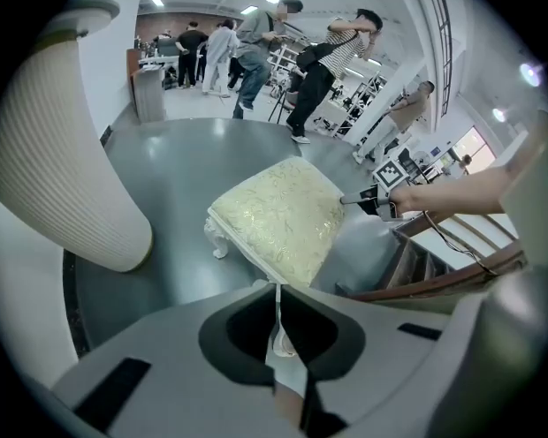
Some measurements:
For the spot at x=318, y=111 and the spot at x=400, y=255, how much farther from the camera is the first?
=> 39.4 inches
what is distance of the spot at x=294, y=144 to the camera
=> 54.9 inches
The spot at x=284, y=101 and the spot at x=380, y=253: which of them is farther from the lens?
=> the spot at x=284, y=101
